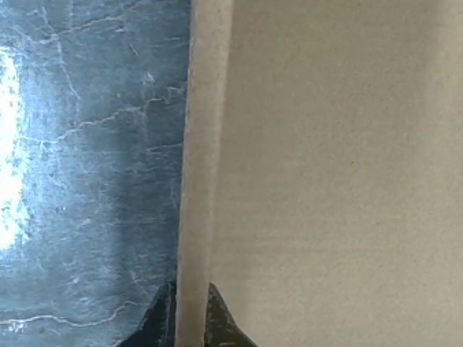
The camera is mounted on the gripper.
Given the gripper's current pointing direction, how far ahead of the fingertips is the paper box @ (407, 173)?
25 mm

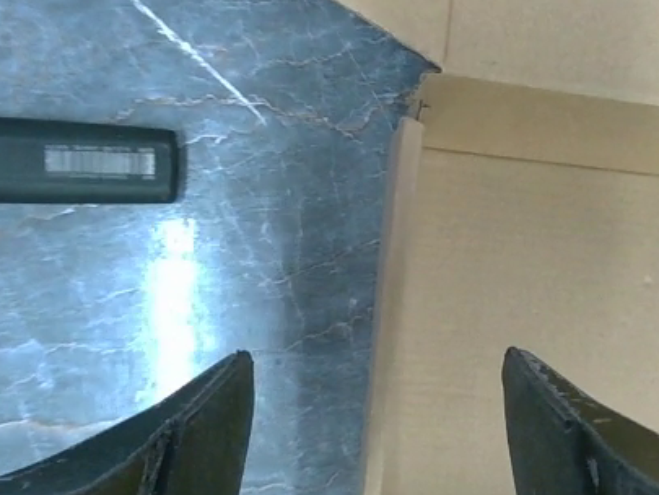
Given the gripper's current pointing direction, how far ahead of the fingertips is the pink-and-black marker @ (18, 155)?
76 mm

